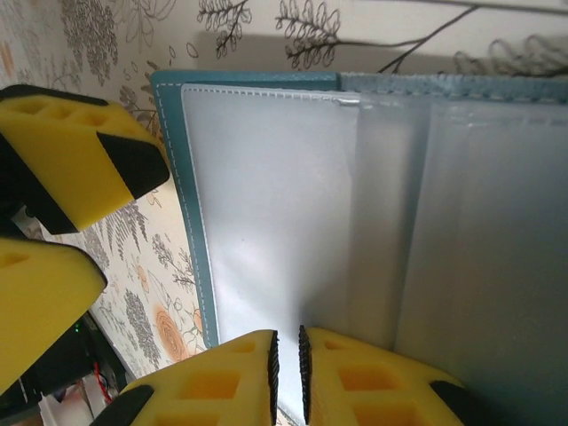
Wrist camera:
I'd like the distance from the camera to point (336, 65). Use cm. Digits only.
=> 7.0
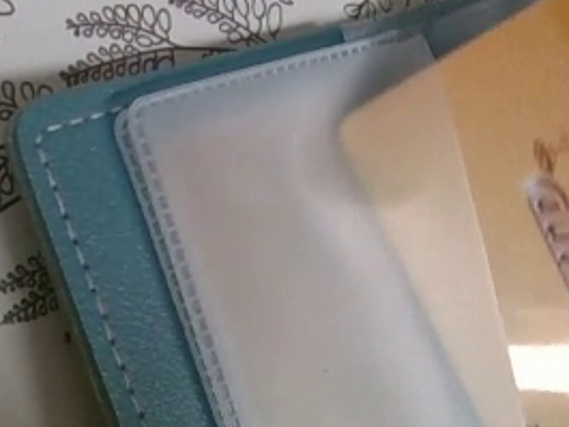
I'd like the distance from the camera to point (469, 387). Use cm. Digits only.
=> 12.4
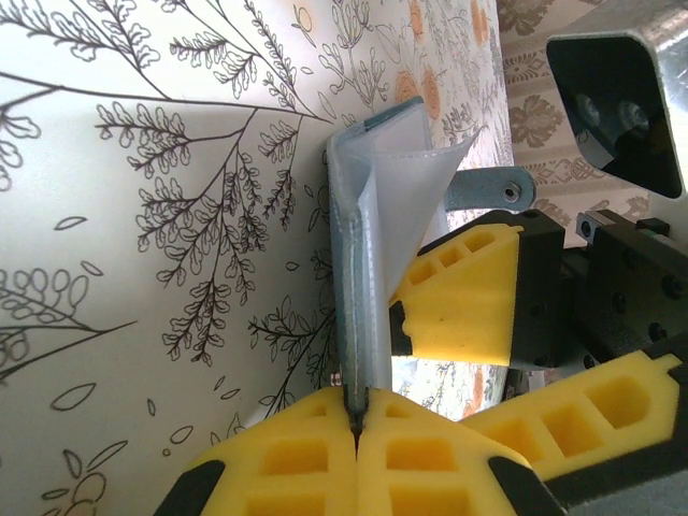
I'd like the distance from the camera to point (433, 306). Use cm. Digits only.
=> 14.7
